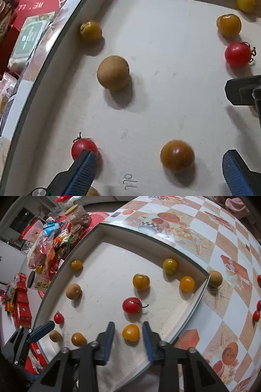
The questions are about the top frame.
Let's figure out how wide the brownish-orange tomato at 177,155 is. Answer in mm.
Around 23 mm, I'd say.
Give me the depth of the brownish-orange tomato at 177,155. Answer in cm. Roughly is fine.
About 13 cm.
